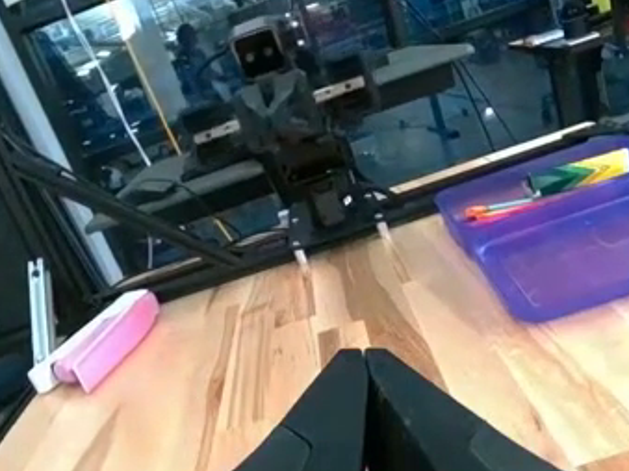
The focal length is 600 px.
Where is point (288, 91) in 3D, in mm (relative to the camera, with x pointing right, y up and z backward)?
(-23, 129, -552)

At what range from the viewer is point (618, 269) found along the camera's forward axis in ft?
1.54

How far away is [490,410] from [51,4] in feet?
12.63

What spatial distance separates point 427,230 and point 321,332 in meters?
0.23

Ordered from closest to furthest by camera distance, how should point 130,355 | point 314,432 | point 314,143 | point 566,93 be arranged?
point 314,432, point 130,355, point 314,143, point 566,93

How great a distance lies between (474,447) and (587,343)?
376mm

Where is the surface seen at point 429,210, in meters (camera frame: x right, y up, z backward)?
(0.144, 0.030, -0.754)

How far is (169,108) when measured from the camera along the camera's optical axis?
12.170 ft

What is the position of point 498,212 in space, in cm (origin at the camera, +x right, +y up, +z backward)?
(19.6, 2.4, -64.3)

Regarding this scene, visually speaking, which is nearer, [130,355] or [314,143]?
[130,355]

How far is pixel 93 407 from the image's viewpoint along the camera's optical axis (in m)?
0.55

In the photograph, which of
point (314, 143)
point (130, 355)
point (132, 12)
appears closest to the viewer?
point (130, 355)

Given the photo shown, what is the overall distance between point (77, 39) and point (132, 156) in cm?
73.9

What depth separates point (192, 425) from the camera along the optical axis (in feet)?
1.54

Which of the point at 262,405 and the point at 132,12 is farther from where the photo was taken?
the point at 132,12

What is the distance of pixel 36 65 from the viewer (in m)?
3.59

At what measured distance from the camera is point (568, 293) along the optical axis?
461 millimetres

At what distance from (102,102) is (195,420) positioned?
355.9 cm

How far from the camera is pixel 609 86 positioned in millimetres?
3576

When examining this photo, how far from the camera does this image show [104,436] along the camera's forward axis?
1.620ft

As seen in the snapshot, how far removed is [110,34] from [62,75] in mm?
390

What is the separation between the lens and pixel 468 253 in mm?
596
